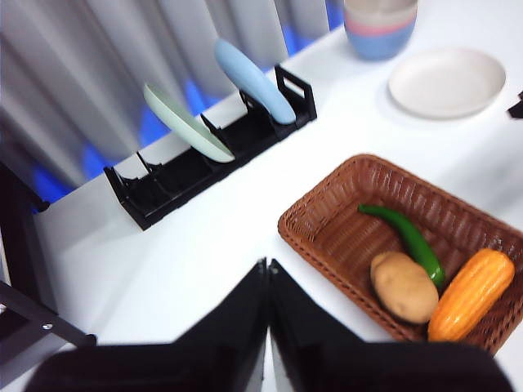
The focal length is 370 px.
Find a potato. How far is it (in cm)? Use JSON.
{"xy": [404, 287], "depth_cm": 43.0}
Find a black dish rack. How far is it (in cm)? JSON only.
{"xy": [181, 176], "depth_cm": 71.1}
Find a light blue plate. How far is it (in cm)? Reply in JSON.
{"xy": [252, 79], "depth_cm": 60.6}
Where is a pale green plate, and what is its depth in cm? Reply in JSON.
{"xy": [189, 125], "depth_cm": 58.7}
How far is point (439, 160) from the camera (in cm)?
61.3
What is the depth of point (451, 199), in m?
0.48
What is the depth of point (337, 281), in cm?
45.0
